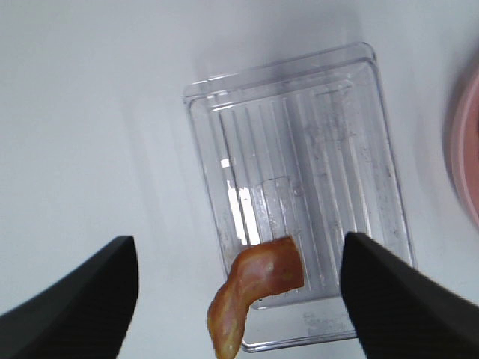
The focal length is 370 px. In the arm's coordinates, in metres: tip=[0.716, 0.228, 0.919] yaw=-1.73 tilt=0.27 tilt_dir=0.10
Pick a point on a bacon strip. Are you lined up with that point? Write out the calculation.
Bacon strip: pixel (266, 269)
Where the gripper would land: (249, 178)
Error right in the image ≈ 0.016 m
Error up in the image ≈ -0.074 m
Image right, in the arm's axes = (cos(yaw), sin(yaw)) = (cos(-1.73), sin(-1.73)) = (-0.159, -0.987)
Image up, in the arm's axes = (-sin(yaw), cos(yaw)) = (0.987, -0.159)
Move = error right × image right + error up × image up = 0.016 × (-0.159, -0.987) + (-0.074) × (0.987, -0.159) = (-0.076, -0.004) m
Target = tip + move = (0.716, 0.228) + (-0.076, -0.004) = (0.640, 0.224) m
Distance to move = √((-0.076)² + (-0.004)²) = 0.076 m
Lined up (within 0.02 m)? 0.076 ≥ 0.02, so no
